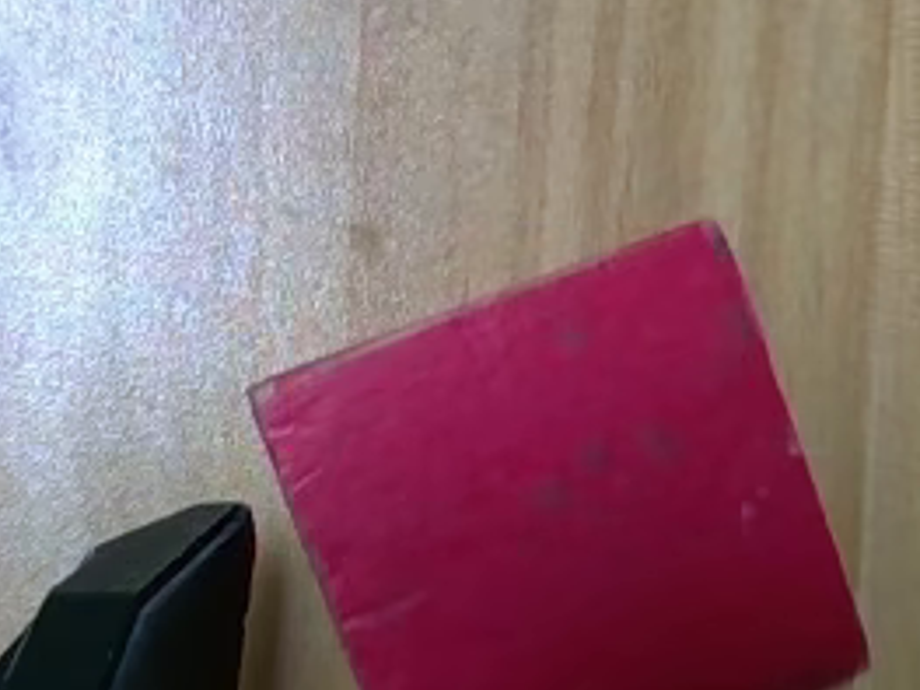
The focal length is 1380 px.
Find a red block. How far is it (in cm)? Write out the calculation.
Pixel: (554, 499)
Opposite edges: (336, 622), (800, 445)
Apparent size = √((800 − 336)² + (622 − 445)²) = 497 px
Actual size ≈ 3.9 cm
Depth = focal length × actual size / apparent size = 1380 × 3.9 / 497 = 10.8 cm
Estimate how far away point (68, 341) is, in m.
0.137
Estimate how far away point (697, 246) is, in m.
0.107
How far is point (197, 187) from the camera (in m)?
0.138
